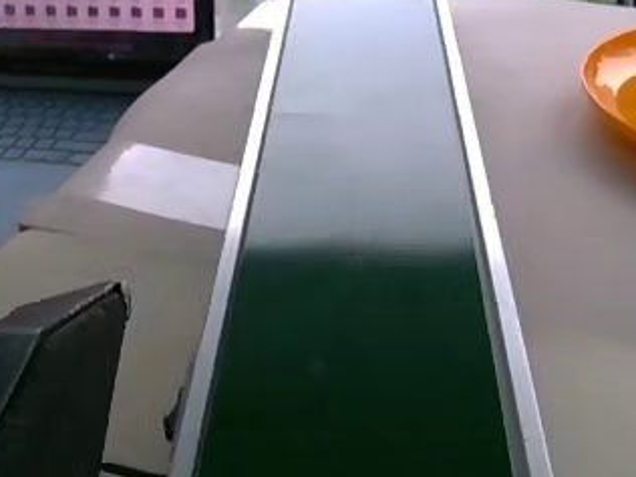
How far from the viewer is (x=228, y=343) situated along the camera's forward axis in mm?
205

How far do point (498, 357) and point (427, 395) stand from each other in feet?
0.076

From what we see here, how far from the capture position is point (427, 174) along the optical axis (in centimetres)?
26.2

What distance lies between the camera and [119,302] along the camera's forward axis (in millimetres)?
102

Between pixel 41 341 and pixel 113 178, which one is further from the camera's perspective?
pixel 113 178

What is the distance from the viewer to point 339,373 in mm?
191

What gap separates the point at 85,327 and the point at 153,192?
315 millimetres

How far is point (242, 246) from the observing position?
0.775 ft

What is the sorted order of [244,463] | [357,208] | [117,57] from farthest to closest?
[117,57], [357,208], [244,463]

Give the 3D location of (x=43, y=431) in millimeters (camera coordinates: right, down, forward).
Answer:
(-25, 18, 73)

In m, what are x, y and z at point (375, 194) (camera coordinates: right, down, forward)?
(0.018, -0.014, 0.253)

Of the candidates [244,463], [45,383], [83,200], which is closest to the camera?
[45,383]

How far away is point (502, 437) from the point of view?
0.573 feet

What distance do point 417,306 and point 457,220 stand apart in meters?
0.043

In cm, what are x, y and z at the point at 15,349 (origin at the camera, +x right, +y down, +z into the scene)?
(-2.9, 1.1, 7.7)

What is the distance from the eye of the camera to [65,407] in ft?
0.262

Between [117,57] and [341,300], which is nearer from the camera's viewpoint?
[341,300]

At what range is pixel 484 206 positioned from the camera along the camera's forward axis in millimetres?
247

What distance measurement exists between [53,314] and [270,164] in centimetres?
18.9

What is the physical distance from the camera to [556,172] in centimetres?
40.9

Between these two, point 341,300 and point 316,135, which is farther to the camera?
point 316,135

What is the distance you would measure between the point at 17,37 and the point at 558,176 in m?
0.476
